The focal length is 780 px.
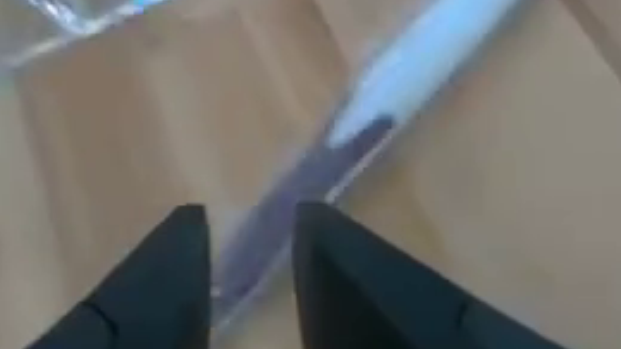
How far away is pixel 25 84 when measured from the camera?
19.4 centimetres

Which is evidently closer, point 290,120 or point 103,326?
point 103,326

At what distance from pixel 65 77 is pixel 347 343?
0.132 m

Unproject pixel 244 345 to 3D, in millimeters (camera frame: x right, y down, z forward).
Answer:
(-14, 34, 161)

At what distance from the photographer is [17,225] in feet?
0.600

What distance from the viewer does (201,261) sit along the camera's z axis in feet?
0.282

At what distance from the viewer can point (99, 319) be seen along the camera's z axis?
0.070m

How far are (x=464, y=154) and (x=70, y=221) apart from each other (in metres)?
0.090

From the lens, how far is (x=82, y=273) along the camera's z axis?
17.5 centimetres

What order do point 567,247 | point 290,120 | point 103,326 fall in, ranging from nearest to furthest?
point 103,326 < point 567,247 < point 290,120

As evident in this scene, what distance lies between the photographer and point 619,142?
0.151 m

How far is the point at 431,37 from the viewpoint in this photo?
16.2cm

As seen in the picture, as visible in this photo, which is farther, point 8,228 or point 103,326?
point 8,228

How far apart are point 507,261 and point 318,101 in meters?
0.050

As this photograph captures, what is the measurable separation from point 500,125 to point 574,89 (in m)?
0.015

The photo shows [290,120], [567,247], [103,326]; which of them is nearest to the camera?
[103,326]

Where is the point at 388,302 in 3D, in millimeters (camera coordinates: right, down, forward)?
(7, 12, 77)

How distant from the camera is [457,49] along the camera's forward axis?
0.162 meters

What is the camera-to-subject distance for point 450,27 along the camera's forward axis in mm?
161

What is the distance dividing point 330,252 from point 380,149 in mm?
75

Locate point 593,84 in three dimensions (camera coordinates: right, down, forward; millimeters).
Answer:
(53, -17, 155)

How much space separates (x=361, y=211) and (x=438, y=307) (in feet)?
0.276
